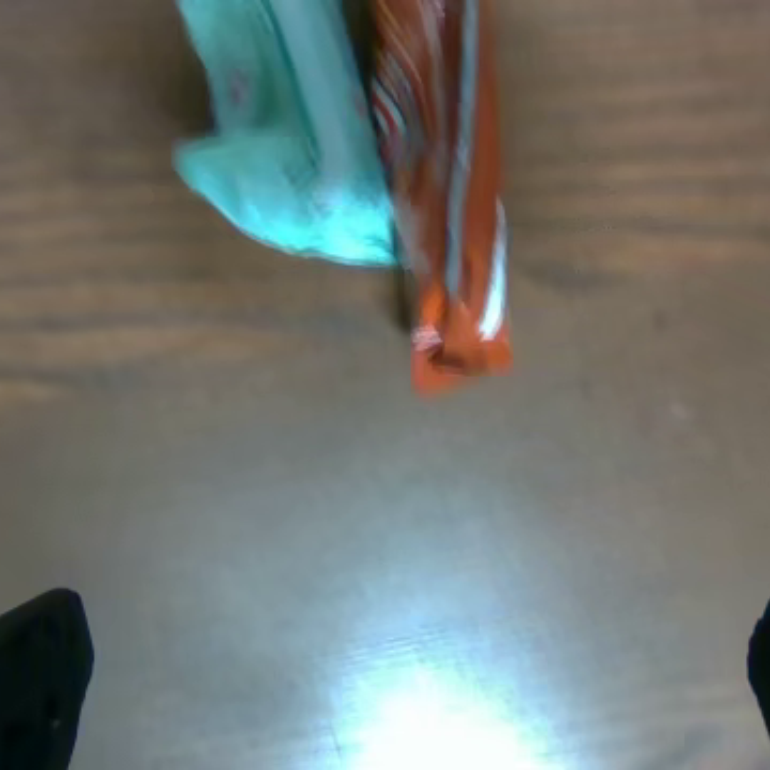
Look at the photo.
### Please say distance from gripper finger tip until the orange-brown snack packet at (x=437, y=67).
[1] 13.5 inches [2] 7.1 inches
2

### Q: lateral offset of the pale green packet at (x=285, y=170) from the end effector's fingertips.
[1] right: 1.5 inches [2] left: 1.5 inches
2

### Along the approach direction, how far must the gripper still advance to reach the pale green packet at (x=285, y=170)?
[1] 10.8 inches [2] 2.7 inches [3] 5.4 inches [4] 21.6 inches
3

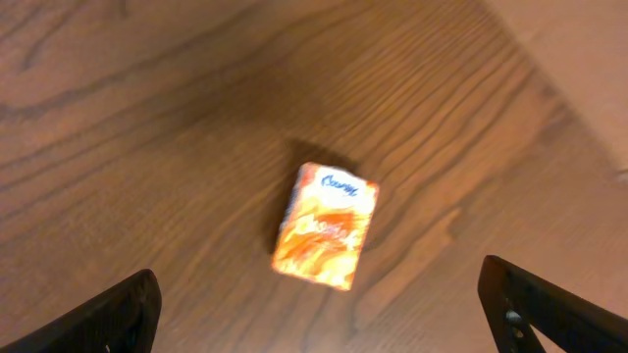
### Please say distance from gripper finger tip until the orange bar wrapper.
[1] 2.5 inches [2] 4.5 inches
2

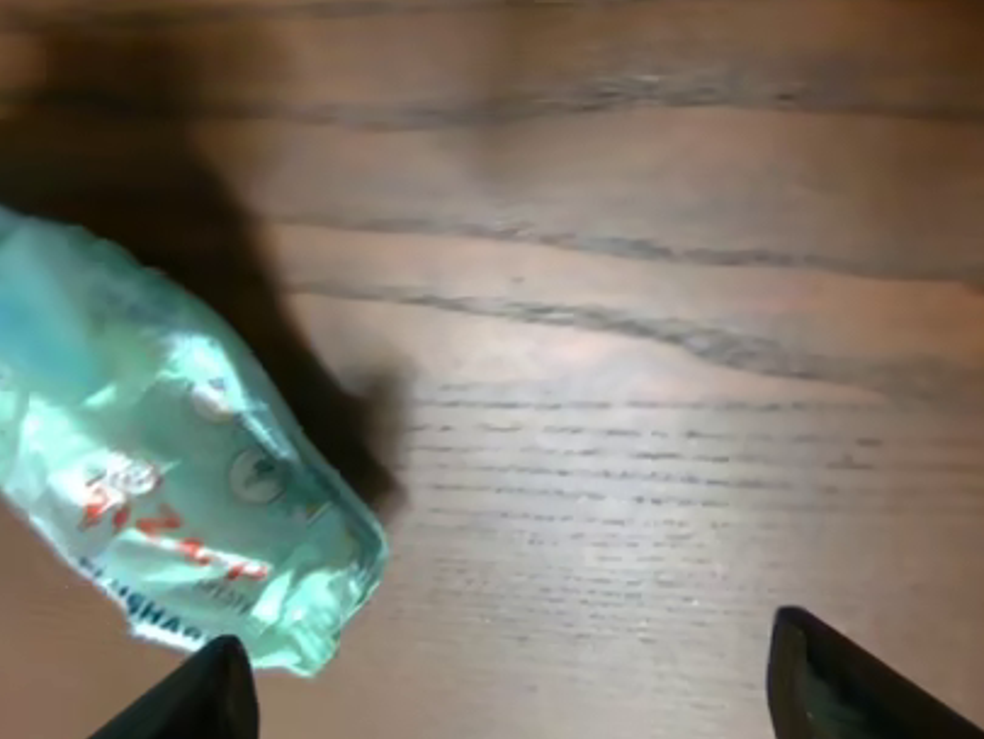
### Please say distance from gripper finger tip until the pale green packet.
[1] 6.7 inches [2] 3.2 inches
2

